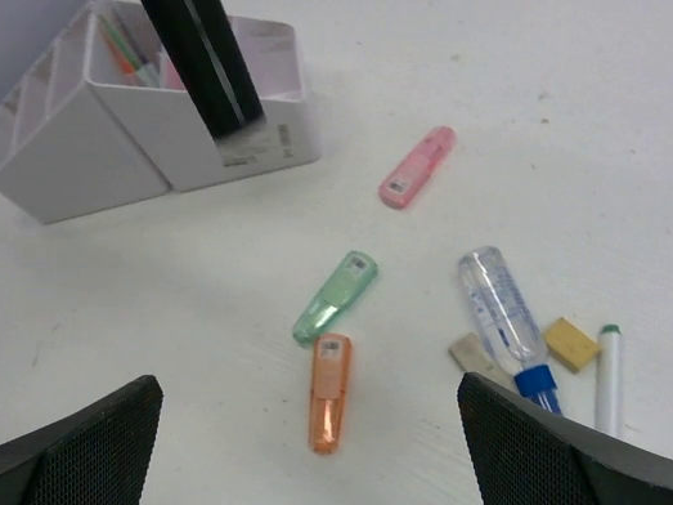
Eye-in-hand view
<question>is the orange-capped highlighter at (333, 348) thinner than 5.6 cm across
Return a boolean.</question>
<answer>true</answer>
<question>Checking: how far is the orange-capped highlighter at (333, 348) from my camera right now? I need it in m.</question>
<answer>0.365</answer>
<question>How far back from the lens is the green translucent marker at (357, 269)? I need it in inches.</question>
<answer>15.2</answer>
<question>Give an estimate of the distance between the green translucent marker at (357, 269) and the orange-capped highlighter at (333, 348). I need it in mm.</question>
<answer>65</answer>
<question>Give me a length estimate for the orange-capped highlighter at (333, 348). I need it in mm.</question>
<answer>85</answer>
